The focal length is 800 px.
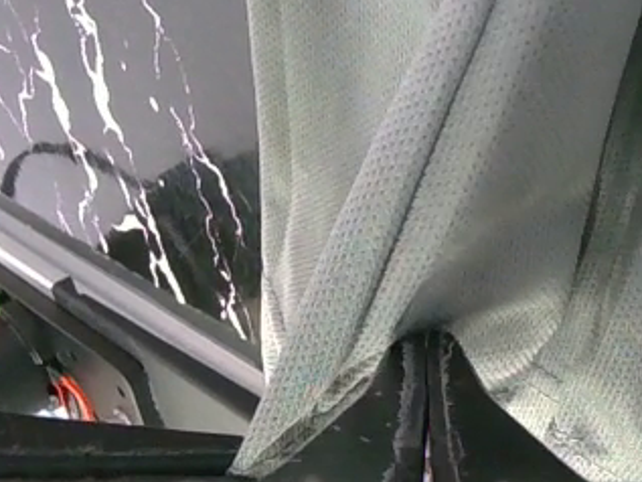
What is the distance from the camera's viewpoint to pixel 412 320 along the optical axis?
5.01 inches

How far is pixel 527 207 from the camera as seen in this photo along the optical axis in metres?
0.12

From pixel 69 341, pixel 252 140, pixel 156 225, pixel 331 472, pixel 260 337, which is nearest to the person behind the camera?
pixel 331 472

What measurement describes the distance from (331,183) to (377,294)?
0.230 ft

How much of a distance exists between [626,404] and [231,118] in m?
0.13

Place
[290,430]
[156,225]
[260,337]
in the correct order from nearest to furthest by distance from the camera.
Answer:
[290,430] → [260,337] → [156,225]

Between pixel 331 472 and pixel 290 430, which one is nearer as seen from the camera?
pixel 331 472

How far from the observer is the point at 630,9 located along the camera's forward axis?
111 mm

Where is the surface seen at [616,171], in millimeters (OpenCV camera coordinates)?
(51, -12, 133)

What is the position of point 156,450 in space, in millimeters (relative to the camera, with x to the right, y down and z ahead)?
(-26, 34, 134)

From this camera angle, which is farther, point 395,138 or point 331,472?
point 395,138

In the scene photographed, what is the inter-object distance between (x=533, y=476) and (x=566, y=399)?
0.284ft

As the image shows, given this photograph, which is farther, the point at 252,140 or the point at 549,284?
the point at 252,140

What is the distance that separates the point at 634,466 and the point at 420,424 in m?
0.08

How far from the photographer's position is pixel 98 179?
302 mm

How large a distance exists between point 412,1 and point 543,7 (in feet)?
0.14

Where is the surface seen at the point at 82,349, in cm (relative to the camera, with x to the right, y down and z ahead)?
(-10.6, 4.9, 37.3)

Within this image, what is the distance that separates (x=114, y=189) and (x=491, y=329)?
0.19m

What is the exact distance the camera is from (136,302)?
13.23 inches

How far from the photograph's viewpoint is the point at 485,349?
14.9cm

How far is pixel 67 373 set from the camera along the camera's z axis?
1.328ft

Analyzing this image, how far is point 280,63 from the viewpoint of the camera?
181 mm

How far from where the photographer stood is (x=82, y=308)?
37.2cm
